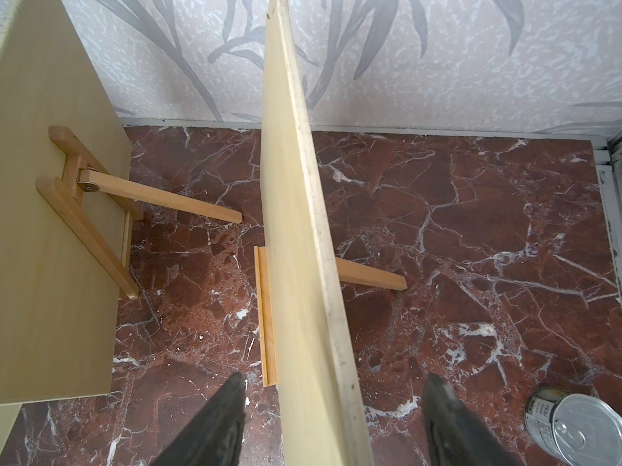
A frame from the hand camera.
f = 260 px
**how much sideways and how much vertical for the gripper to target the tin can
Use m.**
0.267 to the right, then 0.218 down

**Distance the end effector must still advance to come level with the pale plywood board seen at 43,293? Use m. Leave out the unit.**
0.157

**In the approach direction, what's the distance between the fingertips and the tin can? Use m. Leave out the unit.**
0.110

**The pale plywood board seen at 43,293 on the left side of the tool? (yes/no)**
yes

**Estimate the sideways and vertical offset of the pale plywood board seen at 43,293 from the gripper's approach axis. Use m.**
0.309 to the left, then 0.089 down

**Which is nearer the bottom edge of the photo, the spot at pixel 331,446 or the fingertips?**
the spot at pixel 331,446

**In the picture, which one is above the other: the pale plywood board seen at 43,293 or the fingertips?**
the pale plywood board seen at 43,293

